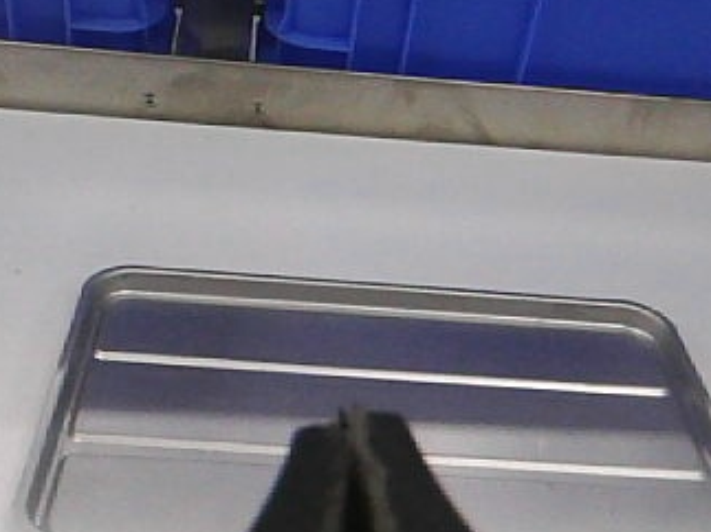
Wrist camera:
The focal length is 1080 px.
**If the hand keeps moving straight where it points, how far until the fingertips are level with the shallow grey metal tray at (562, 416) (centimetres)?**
24.8 centimetres

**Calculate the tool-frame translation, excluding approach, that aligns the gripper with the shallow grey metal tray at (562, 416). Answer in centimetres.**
7.9 centimetres to the right / 14.1 centimetres down

